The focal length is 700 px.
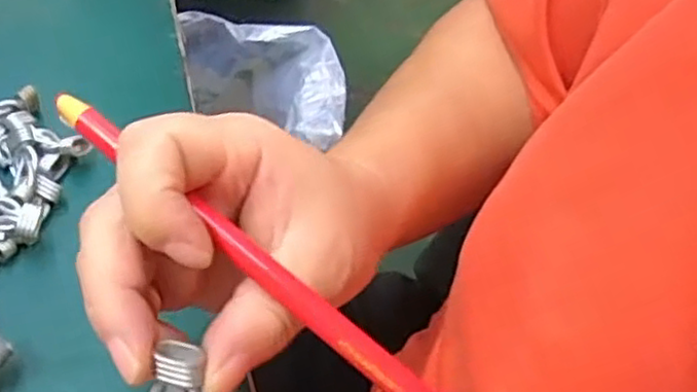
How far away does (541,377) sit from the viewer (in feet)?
0.763

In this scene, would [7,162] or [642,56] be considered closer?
[642,56]

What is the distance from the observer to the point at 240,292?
7.81 inches

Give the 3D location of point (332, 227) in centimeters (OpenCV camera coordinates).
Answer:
(-0.6, 1.0, 21.8)

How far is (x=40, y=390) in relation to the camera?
25.7 centimetres

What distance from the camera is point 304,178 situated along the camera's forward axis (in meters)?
0.217

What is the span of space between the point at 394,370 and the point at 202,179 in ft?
0.243

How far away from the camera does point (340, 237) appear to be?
219 mm

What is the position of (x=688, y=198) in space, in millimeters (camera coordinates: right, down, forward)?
(89, 1, 209)

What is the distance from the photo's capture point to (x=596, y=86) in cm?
23.6

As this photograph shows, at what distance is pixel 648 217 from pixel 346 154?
0.110 m

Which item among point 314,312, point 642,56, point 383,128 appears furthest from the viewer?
point 383,128

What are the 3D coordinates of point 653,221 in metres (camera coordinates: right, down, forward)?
(0.083, 0.008, 0.216)

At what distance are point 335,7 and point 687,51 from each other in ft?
4.521

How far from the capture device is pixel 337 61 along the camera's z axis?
0.604 meters

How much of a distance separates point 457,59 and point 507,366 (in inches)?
6.03

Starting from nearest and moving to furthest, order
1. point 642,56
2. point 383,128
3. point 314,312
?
point 314,312
point 642,56
point 383,128

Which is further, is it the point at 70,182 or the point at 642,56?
the point at 70,182

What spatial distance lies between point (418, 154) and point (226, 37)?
384 millimetres

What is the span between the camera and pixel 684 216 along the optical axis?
0.210 meters

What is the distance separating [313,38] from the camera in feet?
2.067

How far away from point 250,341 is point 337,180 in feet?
0.207

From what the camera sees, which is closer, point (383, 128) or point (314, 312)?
point (314, 312)
